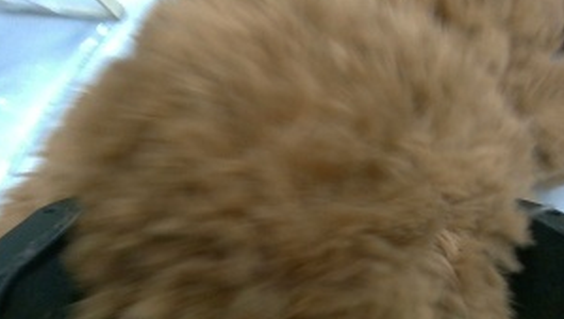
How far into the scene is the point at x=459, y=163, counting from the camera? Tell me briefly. Roughly 8.4 cm from the viewpoint.
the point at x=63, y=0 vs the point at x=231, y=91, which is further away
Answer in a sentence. The point at x=63, y=0 is the more distant one.
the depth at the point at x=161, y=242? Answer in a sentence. Its depth is about 7.1 cm.
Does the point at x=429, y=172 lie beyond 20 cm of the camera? No
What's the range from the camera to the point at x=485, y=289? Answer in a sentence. It's roughly 8.0 cm from the lens.
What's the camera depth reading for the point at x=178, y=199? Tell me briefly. Somewhere near 7.2 cm.
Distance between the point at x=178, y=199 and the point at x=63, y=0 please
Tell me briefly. Roughly 27.4 cm.
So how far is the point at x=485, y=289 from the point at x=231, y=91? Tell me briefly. 6.2 cm or so.
